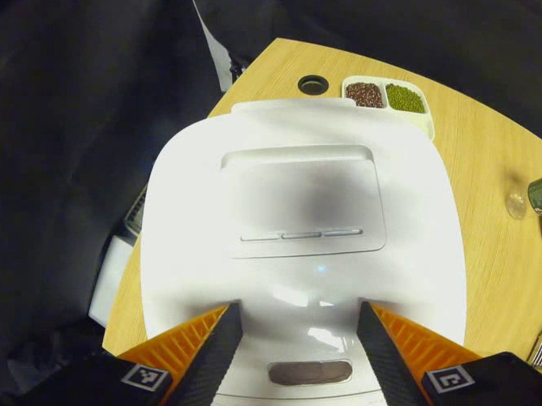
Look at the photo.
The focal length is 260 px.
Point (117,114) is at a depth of 24in.
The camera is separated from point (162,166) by 8in.
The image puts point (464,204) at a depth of 12in.
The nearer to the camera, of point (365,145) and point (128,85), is point (365,145).
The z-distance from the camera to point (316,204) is 7in.
